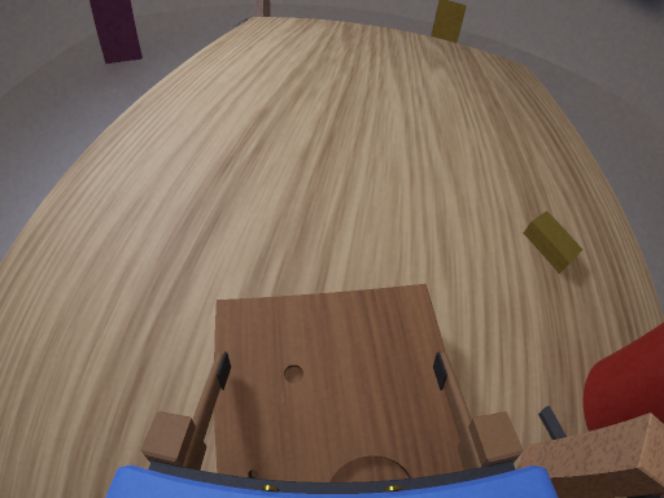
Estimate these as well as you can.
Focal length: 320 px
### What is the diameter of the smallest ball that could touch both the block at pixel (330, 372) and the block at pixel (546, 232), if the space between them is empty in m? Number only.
0.14

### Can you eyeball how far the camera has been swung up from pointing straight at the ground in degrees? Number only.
36

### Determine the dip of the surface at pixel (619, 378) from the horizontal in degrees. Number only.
90

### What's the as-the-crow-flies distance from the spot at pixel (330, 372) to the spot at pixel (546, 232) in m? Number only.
0.21

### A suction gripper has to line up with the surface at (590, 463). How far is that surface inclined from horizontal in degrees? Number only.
90

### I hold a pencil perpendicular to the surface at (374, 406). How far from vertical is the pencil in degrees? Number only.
0

